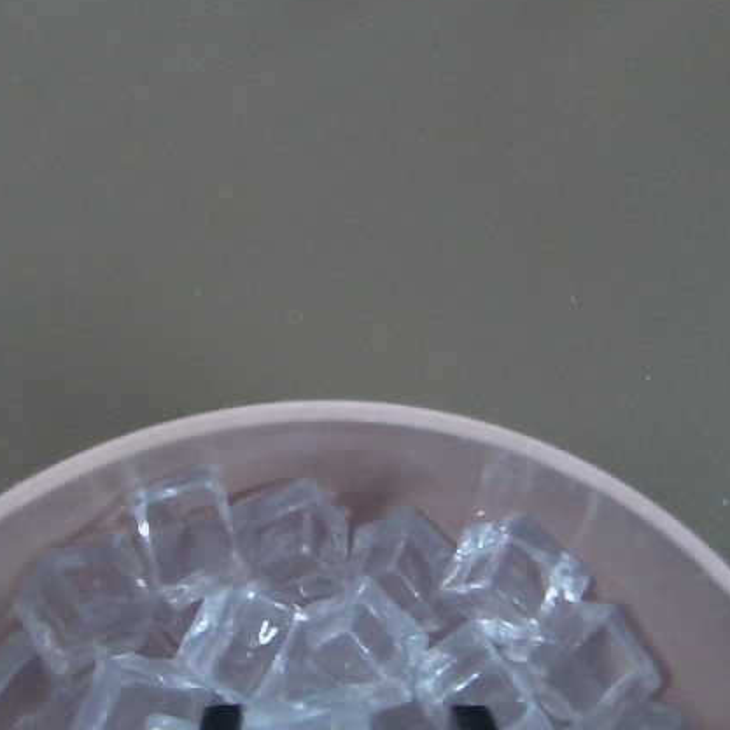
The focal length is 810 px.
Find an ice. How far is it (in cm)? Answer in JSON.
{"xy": [291, 529], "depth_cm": 19.5}
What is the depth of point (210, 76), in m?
0.239
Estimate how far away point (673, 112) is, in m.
0.248
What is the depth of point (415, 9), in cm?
24.5
